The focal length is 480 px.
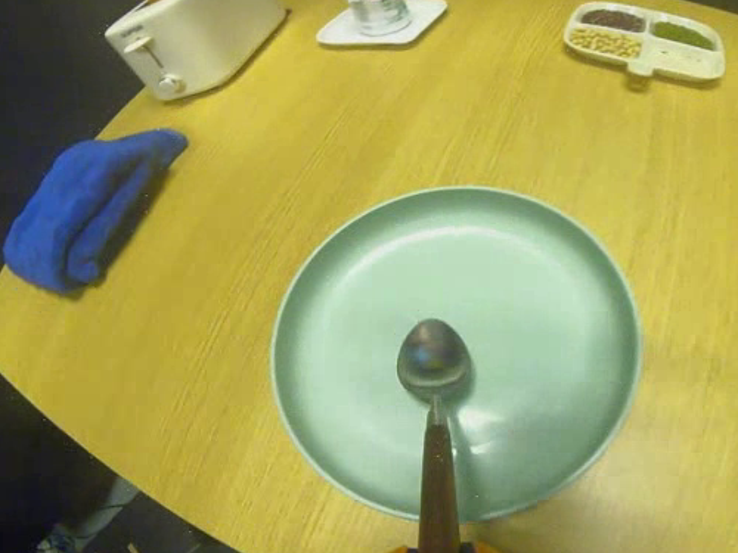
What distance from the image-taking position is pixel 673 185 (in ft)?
0.944

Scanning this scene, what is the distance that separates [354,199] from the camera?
36.1 cm

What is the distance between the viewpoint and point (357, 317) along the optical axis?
298 mm

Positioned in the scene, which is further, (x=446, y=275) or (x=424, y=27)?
(x=424, y=27)

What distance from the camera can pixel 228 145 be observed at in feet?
1.516

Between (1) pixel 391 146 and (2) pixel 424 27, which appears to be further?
(2) pixel 424 27

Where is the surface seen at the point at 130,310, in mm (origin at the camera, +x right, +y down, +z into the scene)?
(-206, 24, 382)

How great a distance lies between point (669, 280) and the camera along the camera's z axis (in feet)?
0.829

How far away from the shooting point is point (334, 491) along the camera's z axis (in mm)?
248

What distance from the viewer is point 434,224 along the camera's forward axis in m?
0.312

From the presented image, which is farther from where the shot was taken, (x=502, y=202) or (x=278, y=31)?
(x=278, y=31)

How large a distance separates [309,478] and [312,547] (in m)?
0.047

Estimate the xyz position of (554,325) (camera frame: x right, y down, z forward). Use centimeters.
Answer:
(10.4, 2.9, 25.7)

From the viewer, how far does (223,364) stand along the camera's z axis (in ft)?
1.045

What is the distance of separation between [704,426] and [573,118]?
0.280 m

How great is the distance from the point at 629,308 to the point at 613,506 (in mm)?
120

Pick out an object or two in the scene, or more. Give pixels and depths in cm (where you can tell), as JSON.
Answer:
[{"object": "spoon", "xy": [433, 388]}, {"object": "green plate", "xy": [536, 260], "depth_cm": 28.1}, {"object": "bench", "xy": [301, 199], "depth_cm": 38.0}]

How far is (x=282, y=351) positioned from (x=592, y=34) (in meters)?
0.438
